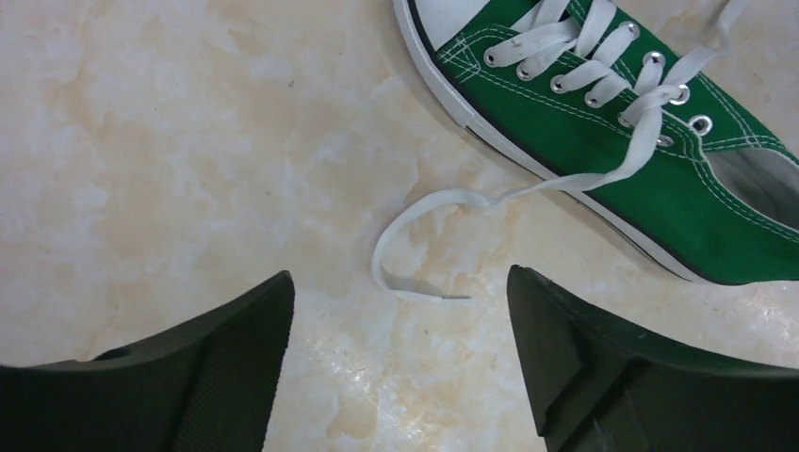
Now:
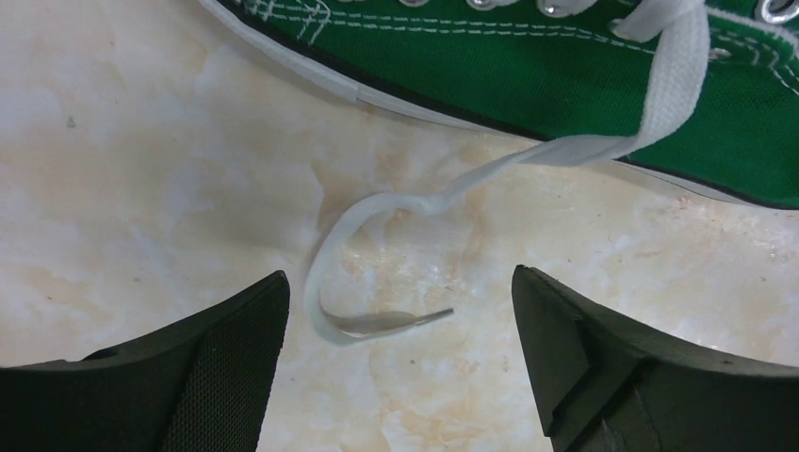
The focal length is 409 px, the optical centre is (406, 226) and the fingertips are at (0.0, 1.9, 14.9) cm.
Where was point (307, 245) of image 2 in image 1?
[391, 210]
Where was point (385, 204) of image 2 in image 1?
[455, 197]
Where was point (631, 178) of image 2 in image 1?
[614, 242]
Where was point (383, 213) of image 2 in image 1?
[450, 205]
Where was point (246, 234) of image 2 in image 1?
[357, 188]
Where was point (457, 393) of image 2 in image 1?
[449, 375]
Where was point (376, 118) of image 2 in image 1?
[467, 146]
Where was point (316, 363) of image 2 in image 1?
[356, 306]
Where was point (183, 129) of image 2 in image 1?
[352, 110]
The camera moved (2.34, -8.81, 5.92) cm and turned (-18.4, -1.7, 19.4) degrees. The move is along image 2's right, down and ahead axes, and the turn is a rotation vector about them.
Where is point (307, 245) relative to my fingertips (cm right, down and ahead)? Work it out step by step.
Same point in image 1: (391, 210)
Lens distortion: small
Without the rotation = (391, 210) rotated by (18.4, 1.7, -19.4) degrees = (375, 79)
Parallax in y = 79 − 245 = -166 px
Pixels from centre = 79 − 226 = -147 px
Depth = (focal length × move down − pixels from centre × move ahead) ÷ parallax = (409 × (-8.81) − (-147) × 5.92) ÷ (-166) = (-3603.29 − (-870.24)) ÷ (-166) = -2733.05 ÷ (-166) = 16.5 cm
Right of the camera = (x − centre x) × depth ÷ focal length = (307 − 406) × 16.5 ÷ 409 = -4.0 cm
Down from the camera = (y − centre y) × depth ÷ focal length = (245 − 226) × 16.5 ÷ 409 = 0.8 cm
Offset = (right, down, depth) − fingertips = (-4.0, 0.8, 16.5) − (0.0, 1.9, 14.9) = (-4.0, -1.1, 1.6) cm
Between the fingers? no
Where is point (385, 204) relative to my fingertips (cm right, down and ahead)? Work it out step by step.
Same point in image 1: (455, 197)
Lens distortion: small
Without the rotation = (455, 197) rotated by (18.4, 1.7, -19.4) degrees = (435, 40)
Parallax in y = 40 − 204 = -164 px
Pixels from centre = 40 − 226 = -186 px
Depth = (focal length × move down − pixels from centre × move ahead) ÷ parallax = (409 × (-8.81) − (-186) × 5.92) ÷ (-164) = (-3603.29 − (-1101.12)) ÷ (-164) = -2502.17 ÷ (-164) = 15.3 cm
Right of the camera = (x − centre x) × depth ÷ focal length = (385 − 406) × 15.3 ÷ 409 = -0.8 cm
Down from the camera = (y − centre y) × depth ÷ focal length = (204 − 226) × 15.3 ÷ 409 = -0.8 cm
Offset = (right, down, depth) − fingertips = (-0.8, -0.8, 15.3) − (0.0, 1.9, 14.9) = (-0.8, -2.7, 0.4) cm
Between the fingers? no
